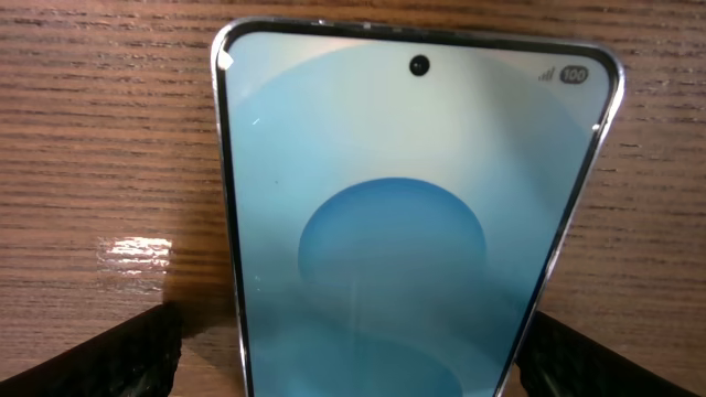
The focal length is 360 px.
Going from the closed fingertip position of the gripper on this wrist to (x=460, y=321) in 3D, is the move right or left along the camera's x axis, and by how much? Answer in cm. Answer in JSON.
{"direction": "right", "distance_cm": 2.8}

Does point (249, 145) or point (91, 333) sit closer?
point (249, 145)

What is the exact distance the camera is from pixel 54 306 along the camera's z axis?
9.7cm

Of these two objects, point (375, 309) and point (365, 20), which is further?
point (375, 309)

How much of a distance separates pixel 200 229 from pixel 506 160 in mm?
71

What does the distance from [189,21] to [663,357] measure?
153 mm

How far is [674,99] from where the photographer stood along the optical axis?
7.3cm

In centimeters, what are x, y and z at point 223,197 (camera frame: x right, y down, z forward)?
(-3.0, 0.0, 8.2)

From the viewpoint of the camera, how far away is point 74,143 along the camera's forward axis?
77 mm

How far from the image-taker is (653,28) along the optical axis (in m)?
0.067

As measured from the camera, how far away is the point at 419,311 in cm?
8.9

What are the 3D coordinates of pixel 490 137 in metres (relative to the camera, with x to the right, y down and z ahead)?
(0.027, -0.012, 0.071)

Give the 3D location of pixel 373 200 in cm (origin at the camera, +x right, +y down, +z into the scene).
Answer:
(0.4, 0.0, 7.6)

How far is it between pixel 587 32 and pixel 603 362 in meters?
0.062

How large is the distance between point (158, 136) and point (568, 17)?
0.278 feet

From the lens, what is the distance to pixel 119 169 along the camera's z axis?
79mm

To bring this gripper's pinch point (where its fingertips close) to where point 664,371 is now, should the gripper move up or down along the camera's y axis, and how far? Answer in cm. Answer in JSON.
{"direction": "down", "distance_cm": 1.9}

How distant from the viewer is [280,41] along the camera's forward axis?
6.4 cm

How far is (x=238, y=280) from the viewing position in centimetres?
8.6

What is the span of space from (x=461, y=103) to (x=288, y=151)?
0.115ft

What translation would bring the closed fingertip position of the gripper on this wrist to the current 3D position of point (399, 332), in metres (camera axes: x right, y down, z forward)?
(0.013, 0.000, -0.003)

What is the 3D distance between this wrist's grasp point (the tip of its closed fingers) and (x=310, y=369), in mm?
17

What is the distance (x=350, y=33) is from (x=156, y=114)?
0.043m

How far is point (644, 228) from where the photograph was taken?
8.6cm

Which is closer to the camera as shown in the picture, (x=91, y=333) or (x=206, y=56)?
(x=206, y=56)
